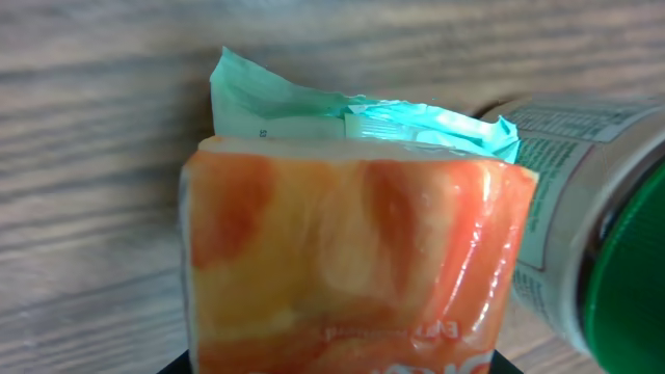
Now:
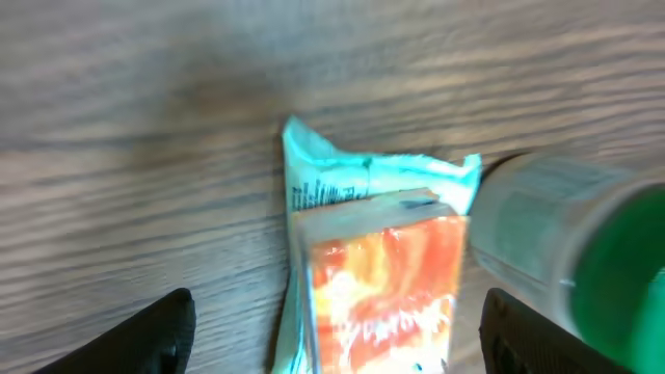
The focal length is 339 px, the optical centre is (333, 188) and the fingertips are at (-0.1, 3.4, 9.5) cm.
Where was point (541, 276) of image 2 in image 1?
[549, 262]
